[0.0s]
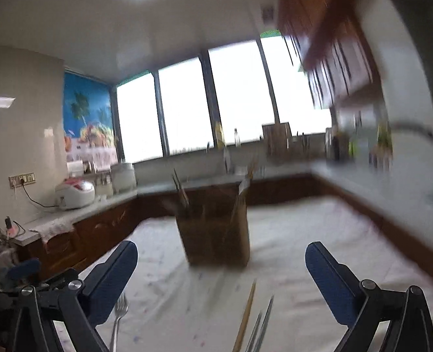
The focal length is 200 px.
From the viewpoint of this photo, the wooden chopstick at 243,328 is 22.7 centimeters away.
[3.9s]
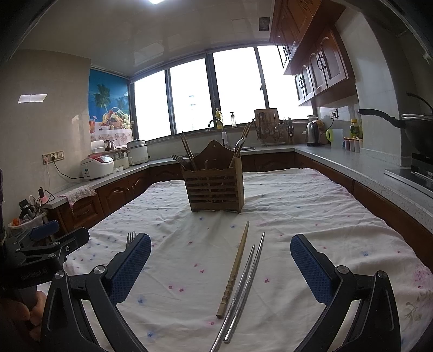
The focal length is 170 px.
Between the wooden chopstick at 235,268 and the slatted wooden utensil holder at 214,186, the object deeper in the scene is the slatted wooden utensil holder.
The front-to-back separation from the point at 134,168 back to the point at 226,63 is 35.5 centimeters.
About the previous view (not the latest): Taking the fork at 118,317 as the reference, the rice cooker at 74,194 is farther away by 93.5 centimeters.
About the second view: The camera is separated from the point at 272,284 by 18.0 centimeters.
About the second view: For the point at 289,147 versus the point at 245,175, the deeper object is the point at 289,147.
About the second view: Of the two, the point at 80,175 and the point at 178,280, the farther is the point at 80,175.
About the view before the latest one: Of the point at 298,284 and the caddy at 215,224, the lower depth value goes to the point at 298,284.
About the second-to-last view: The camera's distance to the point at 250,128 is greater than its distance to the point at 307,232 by 158.3 centimeters.
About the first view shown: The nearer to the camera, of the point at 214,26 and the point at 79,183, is the point at 79,183.
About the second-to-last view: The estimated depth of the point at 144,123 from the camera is 233.4 centimeters.
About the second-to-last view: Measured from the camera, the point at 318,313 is 21.6 centimeters away.
